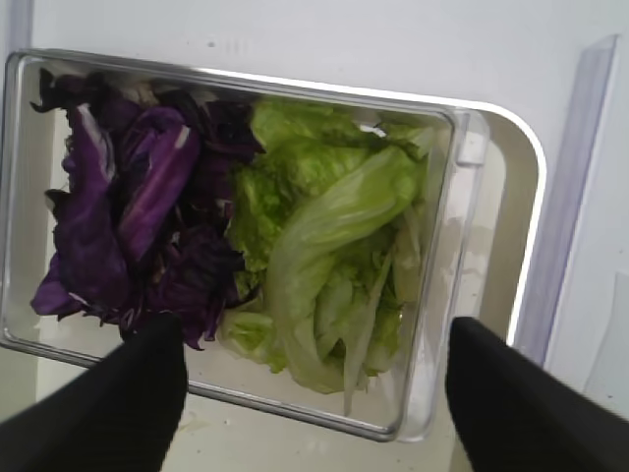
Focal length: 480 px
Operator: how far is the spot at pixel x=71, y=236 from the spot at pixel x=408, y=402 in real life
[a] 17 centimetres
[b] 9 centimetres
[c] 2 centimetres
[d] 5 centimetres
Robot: a
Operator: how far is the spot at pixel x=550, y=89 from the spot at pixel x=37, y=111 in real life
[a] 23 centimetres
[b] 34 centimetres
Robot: a
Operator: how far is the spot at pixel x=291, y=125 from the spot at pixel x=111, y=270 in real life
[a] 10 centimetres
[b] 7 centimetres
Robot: a
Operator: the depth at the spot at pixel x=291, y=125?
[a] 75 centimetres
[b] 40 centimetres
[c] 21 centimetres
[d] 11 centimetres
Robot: c
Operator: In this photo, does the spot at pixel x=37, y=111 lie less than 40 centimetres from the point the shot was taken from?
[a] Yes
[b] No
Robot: a
